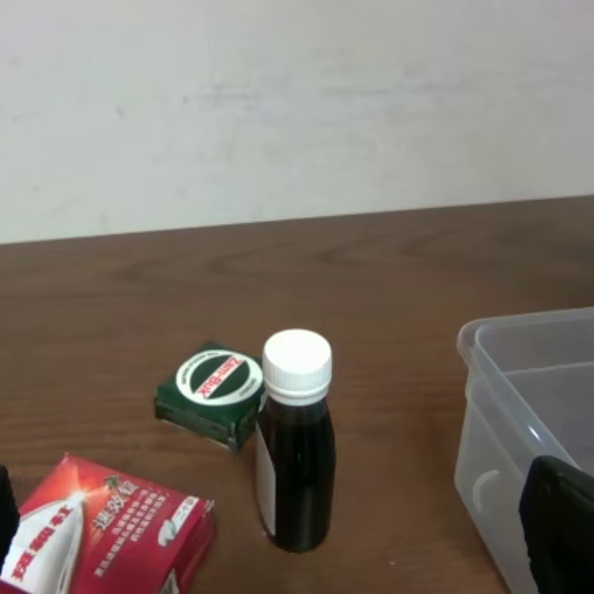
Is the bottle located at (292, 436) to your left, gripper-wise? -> nope
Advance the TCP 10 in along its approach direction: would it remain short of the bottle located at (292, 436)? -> nope
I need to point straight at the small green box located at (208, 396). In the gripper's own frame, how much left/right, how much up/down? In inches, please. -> 1.1 left, then 5.1 down
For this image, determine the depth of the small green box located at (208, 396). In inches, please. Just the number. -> 13.2
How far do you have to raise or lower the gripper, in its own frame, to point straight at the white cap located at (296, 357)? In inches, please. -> 1.9 down
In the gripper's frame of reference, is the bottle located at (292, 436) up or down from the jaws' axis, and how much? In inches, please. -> 3.4 down
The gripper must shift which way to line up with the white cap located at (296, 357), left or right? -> right
